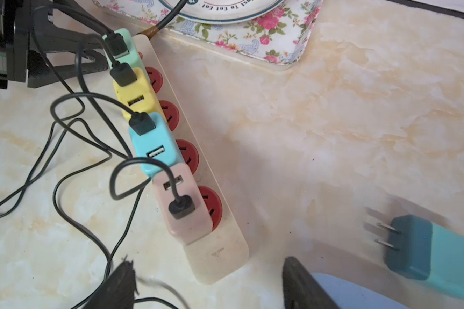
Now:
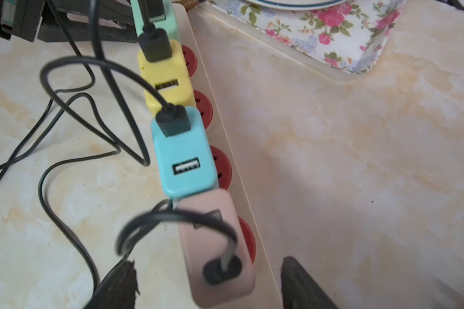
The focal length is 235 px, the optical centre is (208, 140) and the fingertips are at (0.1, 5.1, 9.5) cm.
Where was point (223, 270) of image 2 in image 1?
[178, 201]
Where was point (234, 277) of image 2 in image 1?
[190, 208]
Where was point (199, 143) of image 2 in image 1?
[162, 135]
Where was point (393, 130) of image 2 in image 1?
[325, 102]
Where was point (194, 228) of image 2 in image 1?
[165, 189]
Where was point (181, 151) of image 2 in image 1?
[151, 143]
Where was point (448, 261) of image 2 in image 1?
[372, 192]
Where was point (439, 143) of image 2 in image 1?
[361, 106]
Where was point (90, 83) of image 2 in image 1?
[81, 110]
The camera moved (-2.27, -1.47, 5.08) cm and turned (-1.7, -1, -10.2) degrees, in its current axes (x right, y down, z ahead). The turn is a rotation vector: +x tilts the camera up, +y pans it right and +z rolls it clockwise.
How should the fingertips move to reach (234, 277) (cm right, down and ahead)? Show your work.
Same point in image 1: (190, 208)
Lens distortion: small
Without the rotation = (190, 208) rotated by (1.7, 1, 10.2) degrees = (183, 197)
Disparity in y = 197 - 277 = -80 px
Pixels from centre = 197 - 140 = 57 px
Depth = (focal length * move down - pixels from centre * move ahead) / disparity = (235 * (-1.47) - 57 * 5.08) / (-80) = (-345.45 - 289.56) / (-80) = -635.01 / (-80) = 7.9 cm
Right of the camera ~ 0.9 cm
Down from the camera ~ 4.3 cm
From the fingertips = (right, down, depth) - fingertips = (0.9, 4.3, 7.9) - (0.1, 5.1, 9.5) = (0.8, -0.8, -1.6) cm
Between the fingers? maybe
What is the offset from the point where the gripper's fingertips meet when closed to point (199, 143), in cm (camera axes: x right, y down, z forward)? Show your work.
Same point in image 1: (162, 135)
Lens distortion: small
Without the rotation = (162, 135) rotated by (1.7, 1, 10.2) degrees = (168, 120)
Disparity in x = 168 - 199 = -31 px
Pixels from centre = 168 - 208 = -40 px
Depth = (focal length * move right - pixels from centre * move ahead) / disparity = (235 * (-2.27) - (-40) * 5.08) / (-31) = (-533.45 - (-203.2)) / (-31) = -330.25 / (-31) = 10.7 cm
Right of the camera = (x - centre x) * depth / focal length = (199 - 208) * 10.7 / 235 = -0.4 cm
Down from the camera = (y - centre y) * depth / focal length = (143 - 140) * 10.7 / 235 = 0.1 cm
From the fingertips = (right, down, depth) - fingertips = (-0.4, 0.1, 10.7) - (0.1, 5.1, 9.5) = (-0.5, -5.0, 1.2) cm
Between the fingers? no
